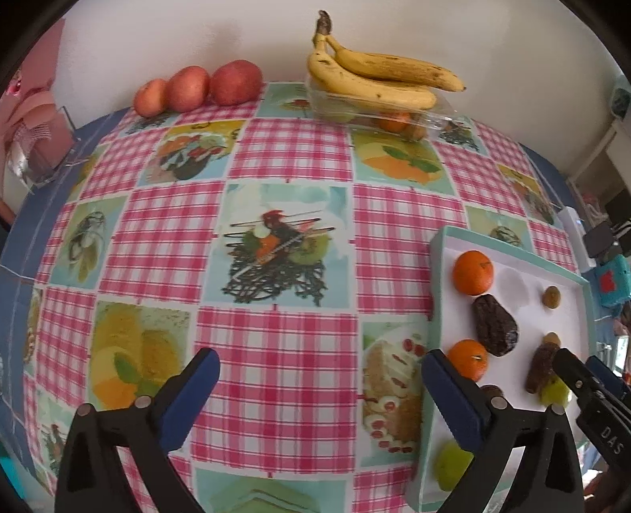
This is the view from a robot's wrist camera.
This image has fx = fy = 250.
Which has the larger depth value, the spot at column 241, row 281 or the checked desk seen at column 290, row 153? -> checked desk seen at column 290, row 153
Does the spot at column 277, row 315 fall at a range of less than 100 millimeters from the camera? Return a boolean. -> False
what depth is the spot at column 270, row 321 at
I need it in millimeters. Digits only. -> 174
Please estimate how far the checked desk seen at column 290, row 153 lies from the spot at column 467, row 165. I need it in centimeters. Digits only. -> 23.4
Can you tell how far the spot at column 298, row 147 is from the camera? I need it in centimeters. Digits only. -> 25.1
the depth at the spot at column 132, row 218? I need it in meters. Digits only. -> 0.207
